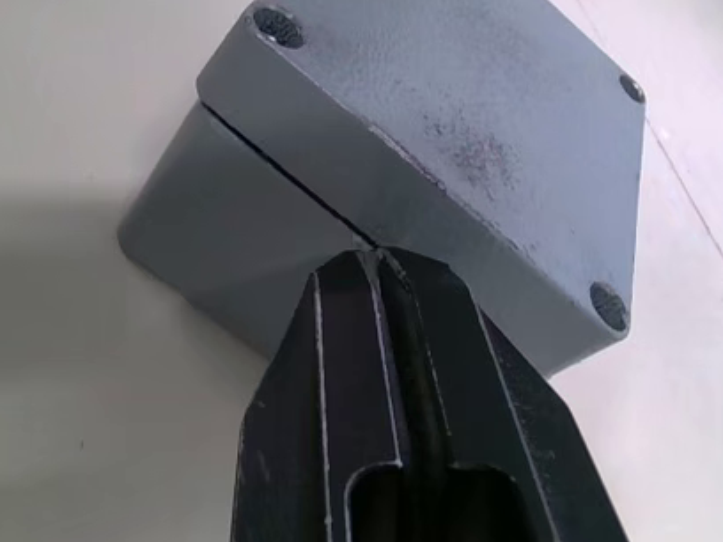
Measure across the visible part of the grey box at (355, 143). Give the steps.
Actual size ≈ 7.1 cm
Edges: (233, 30), (583, 355)
Apparent size = √((583 - 233)² + (355 - 30)²) = 478 px
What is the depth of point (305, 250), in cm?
11.5
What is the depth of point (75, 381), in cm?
11.5
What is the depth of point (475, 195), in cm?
10.2
